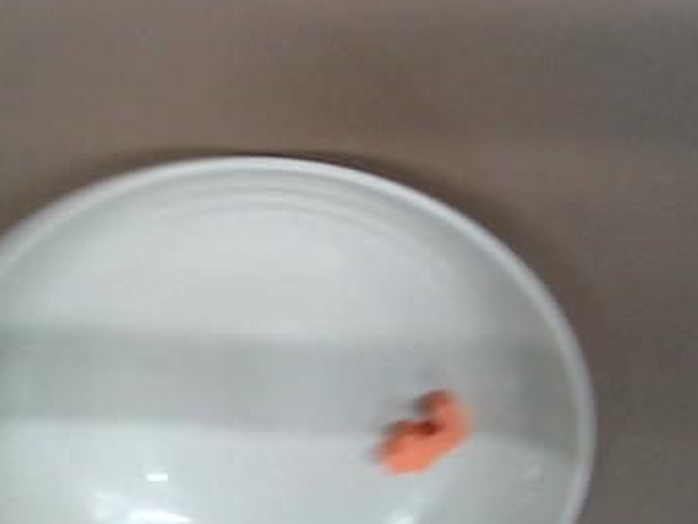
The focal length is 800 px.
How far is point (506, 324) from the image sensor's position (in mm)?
232

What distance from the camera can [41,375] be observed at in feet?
0.775

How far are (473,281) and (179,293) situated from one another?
85 millimetres

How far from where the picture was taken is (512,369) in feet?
0.791

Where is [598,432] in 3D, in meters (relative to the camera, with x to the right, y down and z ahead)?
(0.083, 0.057, 0.264)

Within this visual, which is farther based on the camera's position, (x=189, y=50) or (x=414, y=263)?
(x=414, y=263)

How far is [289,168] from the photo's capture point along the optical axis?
0.200 meters

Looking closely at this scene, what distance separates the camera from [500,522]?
0.261 metres

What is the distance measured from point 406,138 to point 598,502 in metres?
0.148

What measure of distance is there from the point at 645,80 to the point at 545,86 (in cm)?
2.7

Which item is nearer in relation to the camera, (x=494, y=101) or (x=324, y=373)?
(x=494, y=101)

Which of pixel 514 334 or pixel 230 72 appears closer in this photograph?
pixel 230 72

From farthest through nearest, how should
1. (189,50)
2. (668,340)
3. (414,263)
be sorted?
(668,340) > (414,263) > (189,50)

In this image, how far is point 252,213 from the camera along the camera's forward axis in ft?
0.724

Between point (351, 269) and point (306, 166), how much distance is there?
0.143 feet

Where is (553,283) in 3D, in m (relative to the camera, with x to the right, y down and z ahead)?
(0.061, 0.007, 0.240)

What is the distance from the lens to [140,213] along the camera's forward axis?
0.693 ft

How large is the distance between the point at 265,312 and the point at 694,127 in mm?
132

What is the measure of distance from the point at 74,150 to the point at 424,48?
98 mm

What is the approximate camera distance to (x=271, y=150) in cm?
21.9

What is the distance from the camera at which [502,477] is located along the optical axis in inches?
10.14

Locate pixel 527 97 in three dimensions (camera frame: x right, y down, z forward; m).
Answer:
(0.048, -0.044, 0.217)

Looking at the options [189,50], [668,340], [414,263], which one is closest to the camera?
[189,50]
